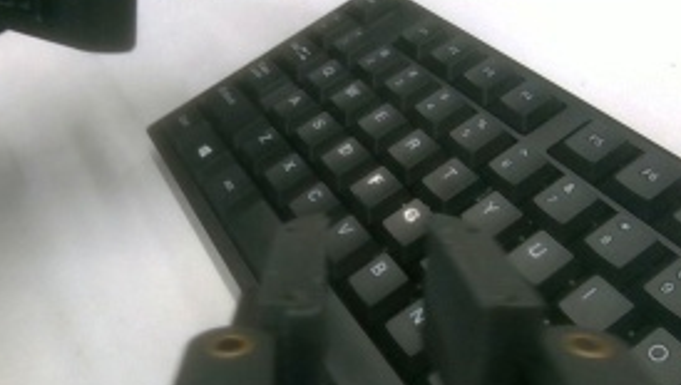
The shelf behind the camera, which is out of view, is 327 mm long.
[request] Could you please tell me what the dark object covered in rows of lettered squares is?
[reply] It is a computer keyboard.
[request] I'd like to know the distance between the black keyboard seen at (548, 157) and point (88, 145).
[reply] About 20.6 cm, straight-line.
[request] Looking at this photo, what's the depth of point (88, 145)?
[reply] Somewhere near 25.8 cm.
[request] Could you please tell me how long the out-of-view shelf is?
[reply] The shelf is 327 mm long.
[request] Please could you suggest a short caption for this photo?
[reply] Gripper reaching over the keys
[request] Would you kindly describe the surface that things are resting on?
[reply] They are resting on a plain, whitish surface.
